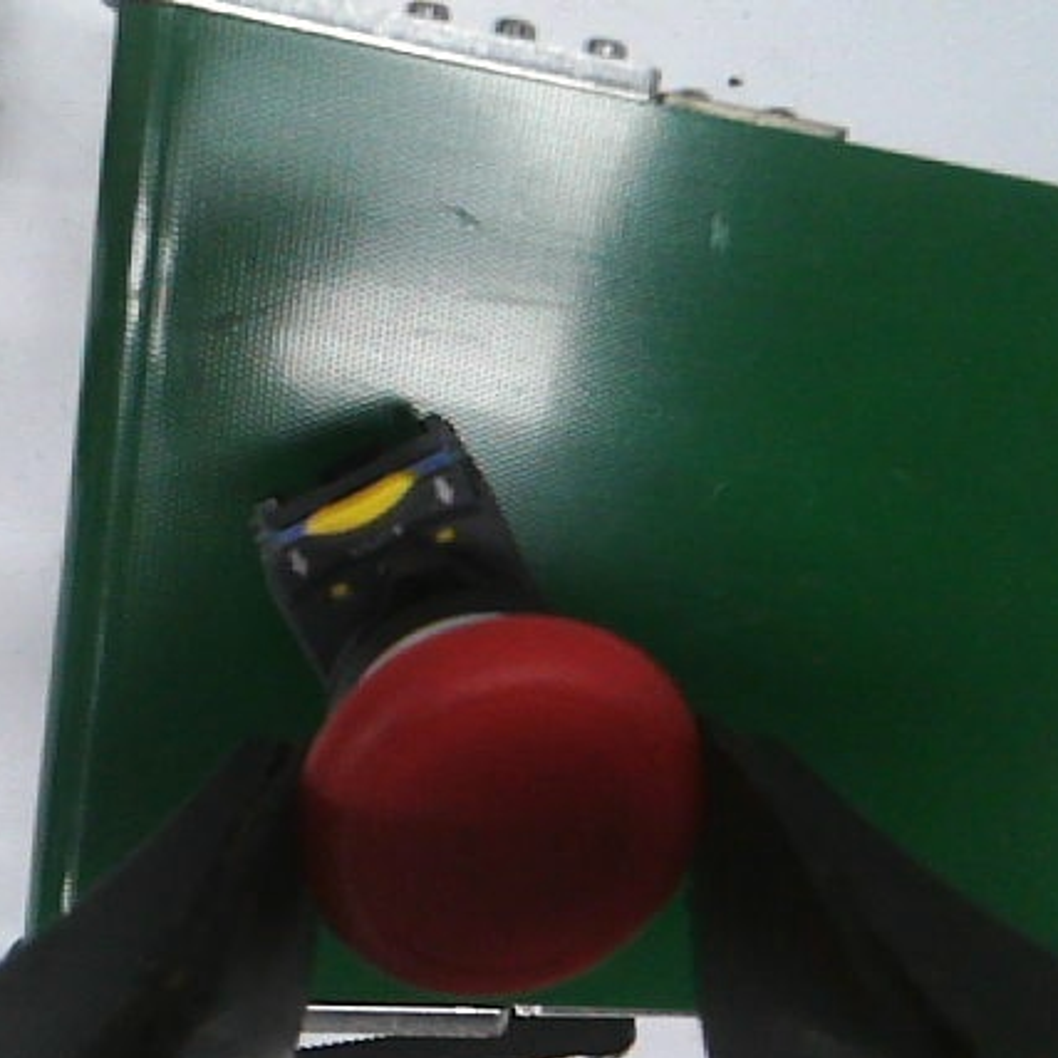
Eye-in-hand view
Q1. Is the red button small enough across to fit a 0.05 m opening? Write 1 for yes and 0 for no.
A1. 1

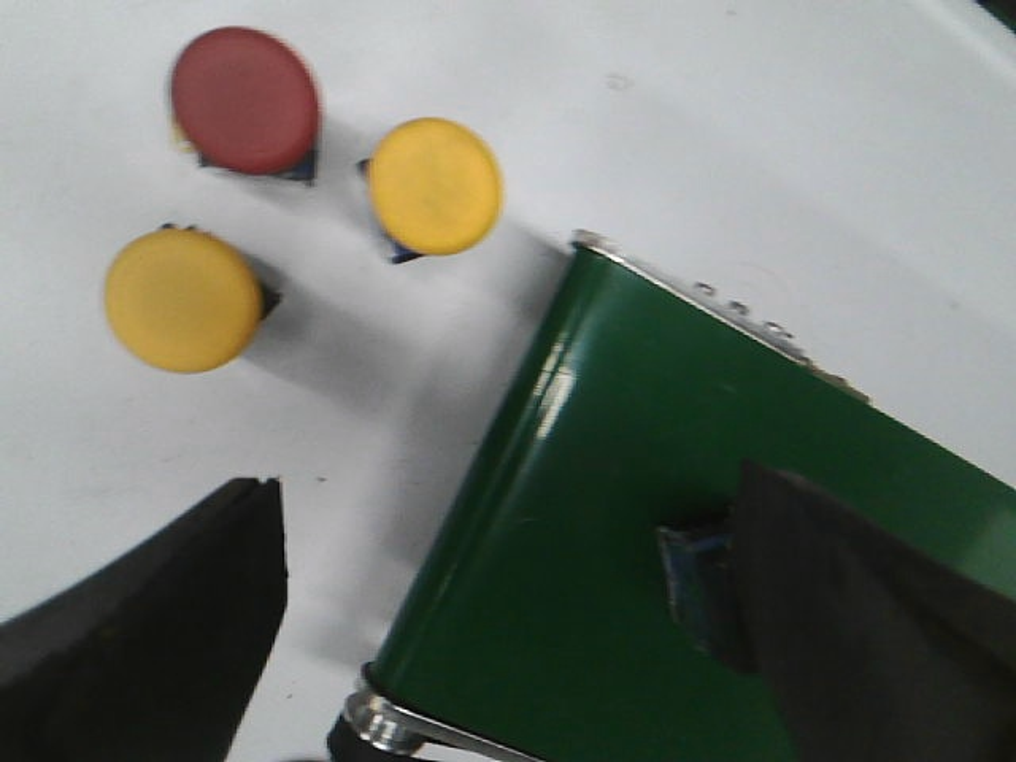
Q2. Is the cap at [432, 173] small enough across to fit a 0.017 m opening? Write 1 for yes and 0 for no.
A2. 0

